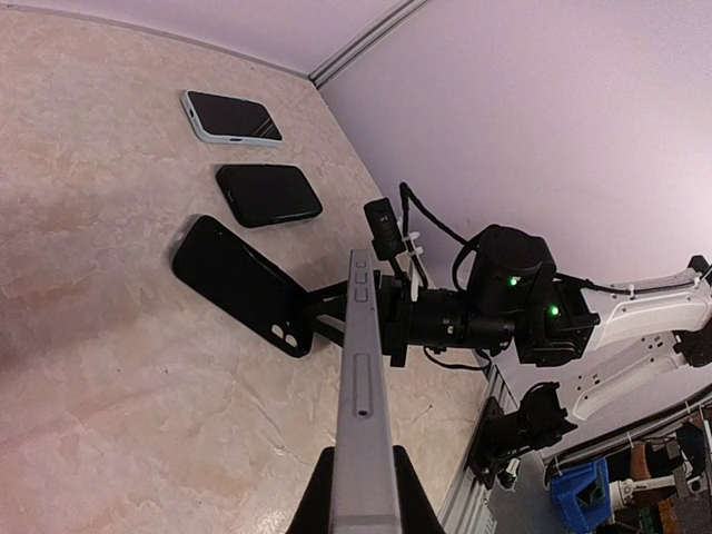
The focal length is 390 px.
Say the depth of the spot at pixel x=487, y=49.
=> Approximately 25.8 in.
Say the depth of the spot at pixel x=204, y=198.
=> Approximately 14.2 in.
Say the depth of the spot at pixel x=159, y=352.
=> Approximately 9.9 in.
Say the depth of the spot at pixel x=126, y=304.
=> Approximately 9.8 in.
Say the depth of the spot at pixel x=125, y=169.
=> Approximately 11.6 in.
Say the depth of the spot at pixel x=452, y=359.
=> Approximately 24.6 in.
